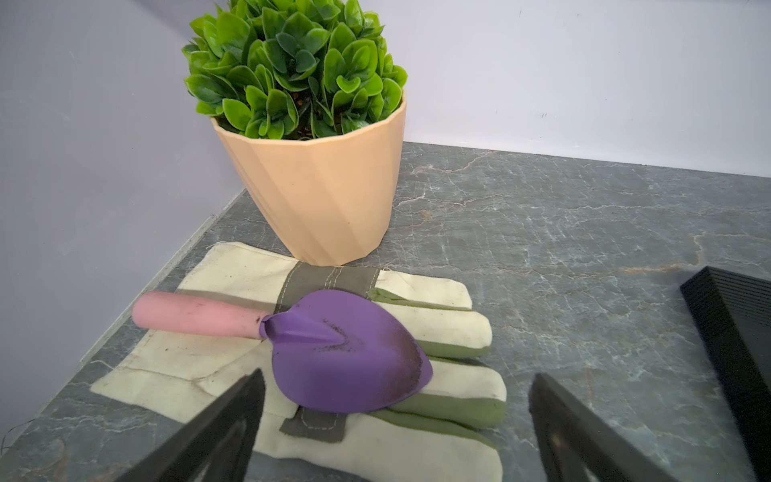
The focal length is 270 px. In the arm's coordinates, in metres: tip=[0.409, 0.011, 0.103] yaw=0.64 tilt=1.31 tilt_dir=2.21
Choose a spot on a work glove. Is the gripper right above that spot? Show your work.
Work glove: pixel (376, 430)
Going straight down, the gripper lands at: (387, 455)
Offset right in the image ≈ -0.006 m
Offset up in the image ≈ 0.010 m
Image right, in the arm's axes = (cos(yaw), sin(yaw)) = (cos(0.64), sin(0.64)) = (0.802, 0.597)
Image up, in the arm's axes = (-sin(yaw), cos(yaw)) = (-0.597, 0.802)
Move = offset right × image right + offset up × image up = -0.006 × (0.802, 0.597) + 0.010 × (-0.597, 0.802) = (-0.011, 0.004) m
Target = tip + move = (0.409, 0.011) + (-0.011, 0.004) = (0.398, 0.015) m
Distance to move = √((-0.011)² + 0.004²) = 0.012 m
Lined up (within 0.02 m)? 0.012 < 0.02, so yes
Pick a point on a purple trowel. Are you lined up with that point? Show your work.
Purple trowel: pixel (346, 354)
Going straight down, the gripper lands at: (387, 455)
Offset right in the image ≈ -0.025 m
Offset up in the image ≈ 0.044 m
Image right, in the arm's axes = (cos(yaw), sin(yaw)) = (cos(0.64), sin(0.64)) = (0.802, 0.597)
Image up, in the arm's axes = (-sin(yaw), cos(yaw)) = (-0.597, 0.802)
Move = offset right × image right + offset up × image up = -0.025 × (0.802, 0.597) + 0.044 × (-0.597, 0.802) = (-0.046, 0.020) m
Target = tip + move = (0.409, 0.011) + (-0.046, 0.020) = (0.363, 0.031) m
Distance to move = √((-0.046)² + 0.020²) = 0.050 m
Lined up (within 0.02 m)? 0.050 ≥ 0.02, so no
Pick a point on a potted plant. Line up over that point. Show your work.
Potted plant: pixel (308, 146)
Going straight down, the gripper lands at: (387, 455)
Offset right in the image ≈ -0.044 m
Offset up in the image ≈ 0.107 m
Image right, in the arm's axes = (cos(yaw), sin(yaw)) = (cos(0.64), sin(0.64)) = (0.802, 0.597)
Image up, in the arm's axes = (-sin(yaw), cos(yaw)) = (-0.597, 0.802)
Move = offset right × image right + offset up × image up = -0.044 × (0.802, 0.597) + 0.107 × (-0.597, 0.802) = (-0.099, 0.060) m
Target = tip + move = (0.409, 0.011) + (-0.099, 0.060) = (0.310, 0.071) m
Distance to move = √((-0.099)² + 0.060²) = 0.116 m
Lined up already (within 0.02 m)? 0.116 ≥ 0.02, so no
